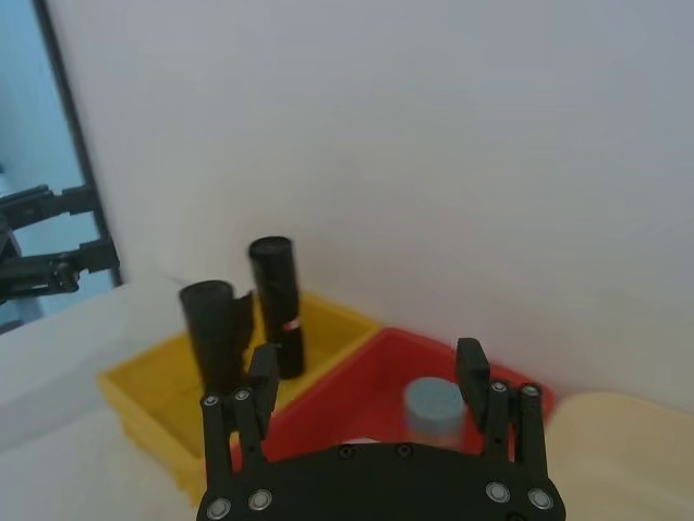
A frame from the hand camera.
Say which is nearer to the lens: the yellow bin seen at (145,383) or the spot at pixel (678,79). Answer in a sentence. Comparing how far the yellow bin seen at (145,383) and the spot at pixel (678,79) are from the camera, the nearer is the spot at pixel (678,79).
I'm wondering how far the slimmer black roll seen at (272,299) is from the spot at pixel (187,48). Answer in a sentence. distance from the spot at pixel (187,48) to the slimmer black roll seen at (272,299) is roughly 33.1 cm
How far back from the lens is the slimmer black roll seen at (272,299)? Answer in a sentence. Seen from the camera, the slimmer black roll seen at (272,299) lies at a depth of 44.4 cm.
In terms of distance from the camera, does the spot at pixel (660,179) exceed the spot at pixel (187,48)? No.
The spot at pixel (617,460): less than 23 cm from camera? No.
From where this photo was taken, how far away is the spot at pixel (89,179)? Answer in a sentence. In camera coordinates, the spot at pixel (89,179) has a depth of 77.8 cm.
